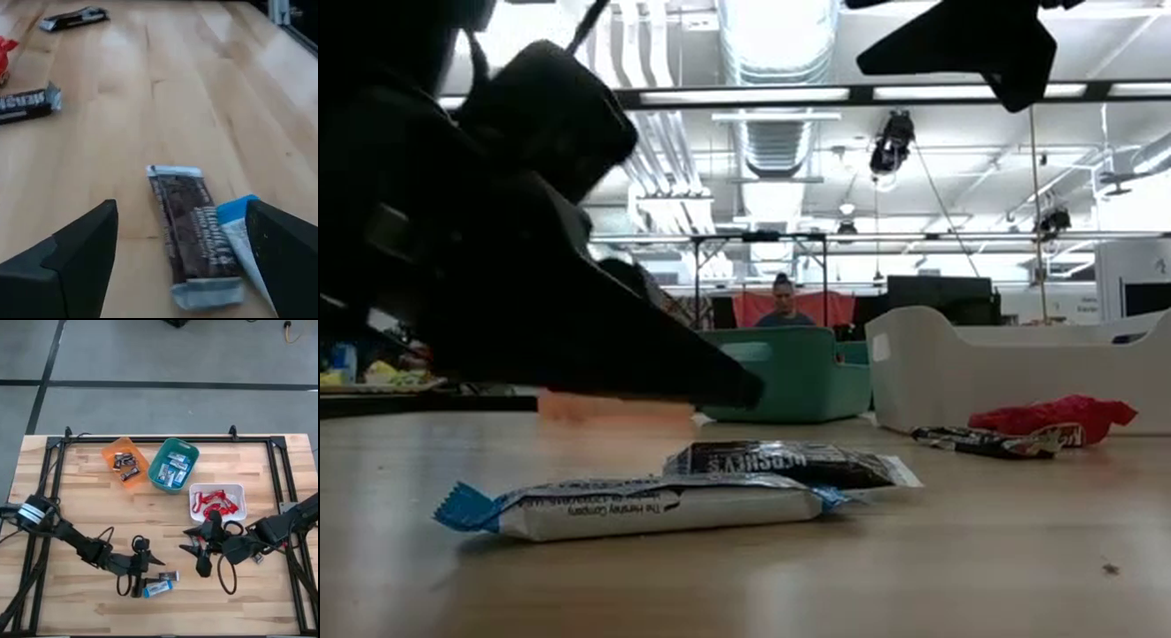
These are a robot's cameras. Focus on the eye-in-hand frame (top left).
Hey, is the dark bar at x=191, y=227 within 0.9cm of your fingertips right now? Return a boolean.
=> False
